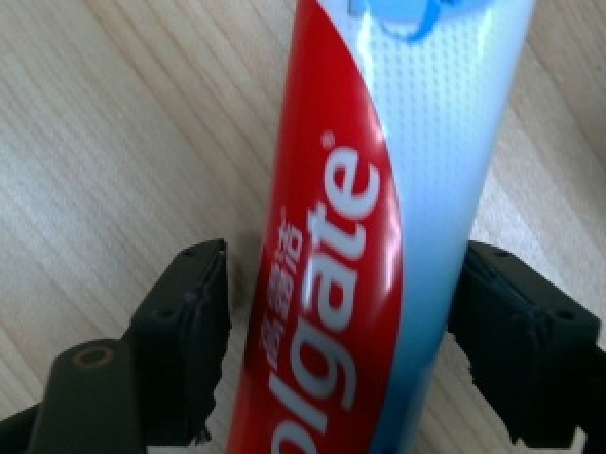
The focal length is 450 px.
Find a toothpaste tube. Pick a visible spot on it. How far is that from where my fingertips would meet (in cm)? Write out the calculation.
Where the fingertips would meet: pixel (336, 272), depth ≈ 11.2 cm
Toothpaste tube: pixel (403, 64), depth ≈ 6.2 cm
Ahead = object depth - fingertip depth = 6.2 - 11.2 = -5.0 cm
Right of the fingertips ≈ 0.5 cm
Down from the fingertips ≈ -3.2 cm
Distance = √(ahead² + right² + down²) = √((-5.0)² + 0.5² + (-3.2)²) = 6.0 cm
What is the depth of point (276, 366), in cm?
7.0
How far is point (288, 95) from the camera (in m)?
0.067
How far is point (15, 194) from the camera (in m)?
0.107
